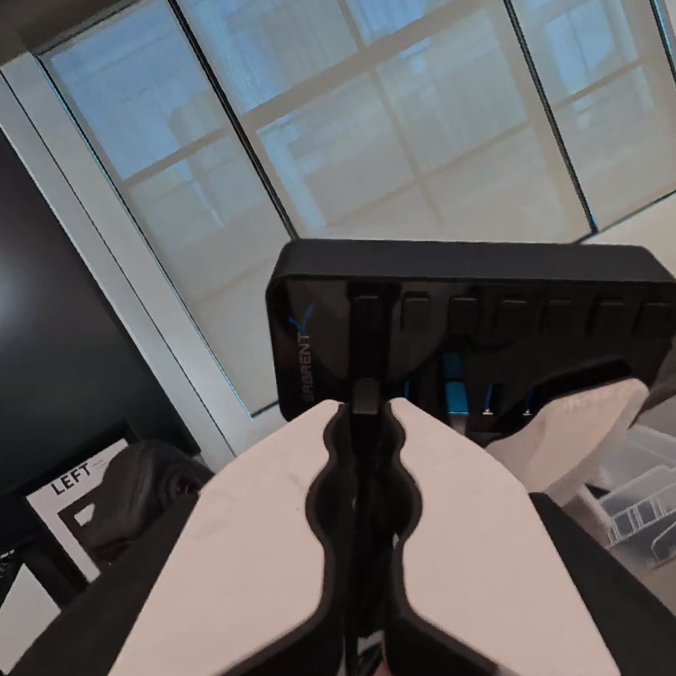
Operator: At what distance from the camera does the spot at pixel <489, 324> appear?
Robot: The z-distance from the camera to the spot at pixel <489, 324> is 13 cm.
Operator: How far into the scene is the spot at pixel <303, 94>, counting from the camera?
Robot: Along the camera's viewing axis, the spot at pixel <303, 94> is 299 cm out.
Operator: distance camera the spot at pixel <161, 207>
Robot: The distance from the camera to the spot at pixel <161, 207> is 297 cm.
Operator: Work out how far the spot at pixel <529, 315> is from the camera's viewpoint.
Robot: Measured from the camera, the spot at pixel <529, 315> is 13 cm away.
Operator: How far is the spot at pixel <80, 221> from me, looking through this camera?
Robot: The z-distance from the camera to the spot at pixel <80, 221> is 274 cm.
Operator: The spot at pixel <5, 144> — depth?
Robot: The spot at pixel <5, 144> is at a depth of 141 cm.
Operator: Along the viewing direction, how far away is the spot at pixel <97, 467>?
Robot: The camera is separated from the spot at pixel <97, 467> by 85 cm.
